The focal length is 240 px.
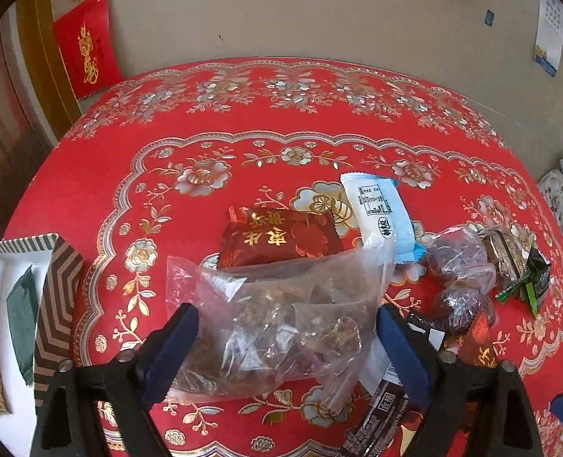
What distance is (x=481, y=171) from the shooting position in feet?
0.772

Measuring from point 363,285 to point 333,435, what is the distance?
0.088 metres

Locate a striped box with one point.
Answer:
[55, 293]

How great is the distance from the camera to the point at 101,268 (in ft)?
0.466

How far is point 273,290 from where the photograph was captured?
10.7cm

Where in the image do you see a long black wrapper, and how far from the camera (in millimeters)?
(372, 426), 80 millimeters

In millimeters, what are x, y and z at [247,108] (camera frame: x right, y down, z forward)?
(-41, -144, 263)

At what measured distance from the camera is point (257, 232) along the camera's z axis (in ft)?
0.453

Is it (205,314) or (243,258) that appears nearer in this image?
(205,314)

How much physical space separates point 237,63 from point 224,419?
498mm

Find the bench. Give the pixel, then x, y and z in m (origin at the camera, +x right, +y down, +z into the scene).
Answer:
[93, 187], at (-0.191, -0.045, 0.189)

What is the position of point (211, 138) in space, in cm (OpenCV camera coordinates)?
(-7.0, -9.2, 22.6)

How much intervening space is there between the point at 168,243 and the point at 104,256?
0.189 ft

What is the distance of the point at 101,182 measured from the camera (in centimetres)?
19.1

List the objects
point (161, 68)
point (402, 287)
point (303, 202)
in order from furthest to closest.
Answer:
point (161, 68), point (303, 202), point (402, 287)

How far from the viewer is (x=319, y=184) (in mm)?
194

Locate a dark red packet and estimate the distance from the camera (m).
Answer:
[281,236], 0.138 m

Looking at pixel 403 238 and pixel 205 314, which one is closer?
pixel 205 314

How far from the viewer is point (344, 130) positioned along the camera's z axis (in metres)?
0.244

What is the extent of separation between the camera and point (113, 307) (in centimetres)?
12.7

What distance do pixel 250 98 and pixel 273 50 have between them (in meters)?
0.232
